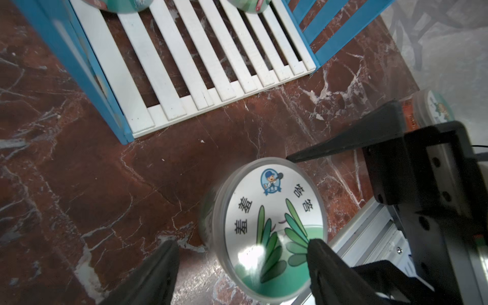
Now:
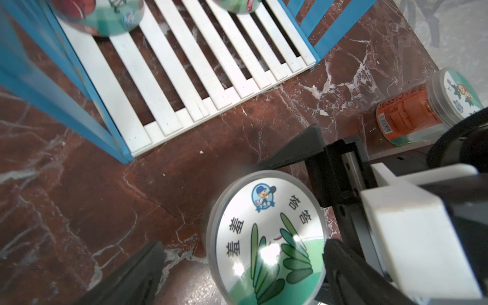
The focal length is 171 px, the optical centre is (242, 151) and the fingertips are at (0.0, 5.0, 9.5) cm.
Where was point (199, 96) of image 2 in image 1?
[204, 85]
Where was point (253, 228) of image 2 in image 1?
[260, 210]
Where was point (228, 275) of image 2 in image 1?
[234, 252]
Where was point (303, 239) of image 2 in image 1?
[304, 226]
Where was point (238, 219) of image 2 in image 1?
[247, 200]
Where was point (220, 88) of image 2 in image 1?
[225, 80]
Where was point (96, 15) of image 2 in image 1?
out of view
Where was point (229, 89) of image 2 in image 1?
[234, 83]
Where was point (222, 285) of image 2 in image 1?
[229, 261]
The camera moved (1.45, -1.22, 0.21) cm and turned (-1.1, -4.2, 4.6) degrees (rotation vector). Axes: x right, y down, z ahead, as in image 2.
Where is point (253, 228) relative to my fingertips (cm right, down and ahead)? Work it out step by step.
Same point in image 1: (260, 210)
Lens distortion: small
Corrected for the turn = (260, 210) rotated by (1.1, 4.2, -4.6) degrees = (277, 205)
Disparity in x = 277 - 253 = 24 px
Pixels from centre = 277 - 242 = 35 px
Depth = (focal length * move right - pixels from centre * move ahead) / disparity = (171 * 1.45 - 35 * 0.21) / 24 = (247.95 - 7.35) / 24 = 240.6 / 24 = 10.0 cm
Right of the camera: about 0.6 cm
Down from the camera: about 4.2 cm
Offset = (right, down, depth) - fingertips = (0.6, 4.2, 10.0) - (0.0, 5.0, 9.5) = (0.6, -0.8, 0.5) cm
Between the fingers? maybe
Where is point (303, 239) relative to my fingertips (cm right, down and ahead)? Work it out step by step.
Same point in image 1: (304, 226)
Lens distortion: small
Corrected for the turn = (304, 226) rotated by (1.1, 4.2, -4.6) degrees = (324, 219)
Disparity in x = 324 - 303 = 21 px
Pixels from centre = 324 - 242 = 82 px
Depth = (focal length * move right - pixels from centre * move ahead) / disparity = (171 * 1.45 - 82 * 0.21) / 21 = (247.95 - 17.22) / 21 = 230.73 / 21 = 11.0 cm
Right of the camera: about 3.9 cm
Down from the camera: about 5.3 cm
Offset = (right, down, depth) - fingertips = (3.9, 5.3, 11.0) - (0.0, 5.0, 9.5) = (3.9, 0.3, 1.5) cm
Between the fingers? maybe
